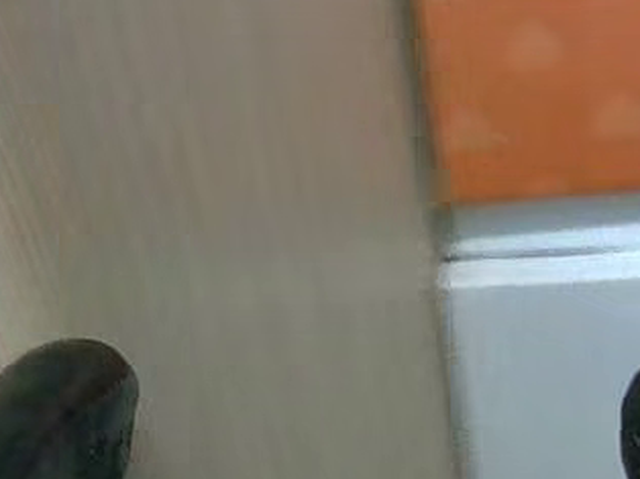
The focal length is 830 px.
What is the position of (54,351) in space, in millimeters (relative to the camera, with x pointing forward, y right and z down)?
(91, -30, 13)

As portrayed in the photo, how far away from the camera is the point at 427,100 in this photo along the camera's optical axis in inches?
14.25

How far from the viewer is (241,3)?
22.8 centimetres

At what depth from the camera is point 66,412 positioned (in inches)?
3.05

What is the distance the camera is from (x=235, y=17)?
0.224 meters

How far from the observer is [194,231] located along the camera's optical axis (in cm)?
19.1

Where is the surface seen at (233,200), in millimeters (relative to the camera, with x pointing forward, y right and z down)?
(214, -22, -9)

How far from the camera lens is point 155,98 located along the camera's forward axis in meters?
0.180

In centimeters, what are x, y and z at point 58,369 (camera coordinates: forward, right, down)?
(8.5, -2.7, 1.4)

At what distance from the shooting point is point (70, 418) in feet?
0.253

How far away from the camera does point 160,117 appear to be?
181 millimetres

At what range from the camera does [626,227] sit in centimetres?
36.5

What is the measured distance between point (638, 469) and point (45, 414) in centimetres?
6.9
